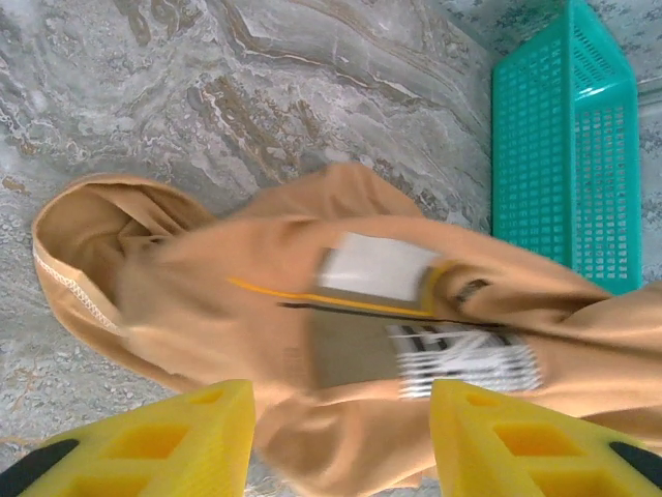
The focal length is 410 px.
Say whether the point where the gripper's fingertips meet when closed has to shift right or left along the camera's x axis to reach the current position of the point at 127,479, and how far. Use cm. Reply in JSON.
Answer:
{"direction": "left", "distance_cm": 3.2}

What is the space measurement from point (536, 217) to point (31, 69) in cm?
44.1

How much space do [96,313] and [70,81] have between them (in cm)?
12.3

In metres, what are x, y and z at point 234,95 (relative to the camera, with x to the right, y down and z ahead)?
(-0.069, -0.104, 0.275)

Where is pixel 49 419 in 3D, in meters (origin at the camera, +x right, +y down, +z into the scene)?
(-0.144, 0.085, 0.201)

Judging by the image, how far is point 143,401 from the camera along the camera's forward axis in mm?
230

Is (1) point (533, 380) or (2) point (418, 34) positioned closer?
(1) point (533, 380)

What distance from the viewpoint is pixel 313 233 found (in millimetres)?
222

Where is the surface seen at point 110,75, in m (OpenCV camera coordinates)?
(-0.126, -0.097, 0.224)

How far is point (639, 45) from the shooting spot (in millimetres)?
542

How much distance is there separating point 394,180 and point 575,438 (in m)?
0.332

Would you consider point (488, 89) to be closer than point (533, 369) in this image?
No

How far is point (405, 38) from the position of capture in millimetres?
402

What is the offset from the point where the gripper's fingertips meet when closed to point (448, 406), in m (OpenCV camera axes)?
(0.021, -0.004, -0.014)

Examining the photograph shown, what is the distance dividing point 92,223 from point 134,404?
4.07 inches

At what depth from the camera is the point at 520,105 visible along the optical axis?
0.463 metres

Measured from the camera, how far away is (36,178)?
0.660 ft

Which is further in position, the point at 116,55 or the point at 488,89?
the point at 488,89

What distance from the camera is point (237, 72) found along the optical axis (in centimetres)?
27.7

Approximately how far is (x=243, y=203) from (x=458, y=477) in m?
0.232

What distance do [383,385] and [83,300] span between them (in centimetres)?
15.2

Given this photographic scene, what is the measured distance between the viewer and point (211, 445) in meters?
0.066

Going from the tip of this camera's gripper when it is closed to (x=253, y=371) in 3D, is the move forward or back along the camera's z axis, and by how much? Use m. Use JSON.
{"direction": "forward", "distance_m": 0.104}

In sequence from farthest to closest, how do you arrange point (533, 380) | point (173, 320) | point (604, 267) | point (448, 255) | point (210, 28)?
point (604, 267)
point (210, 28)
point (448, 255)
point (533, 380)
point (173, 320)

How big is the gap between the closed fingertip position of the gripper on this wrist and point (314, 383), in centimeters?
11.1

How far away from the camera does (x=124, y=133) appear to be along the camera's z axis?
0.750ft

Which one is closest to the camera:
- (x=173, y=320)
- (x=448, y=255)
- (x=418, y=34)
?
(x=173, y=320)
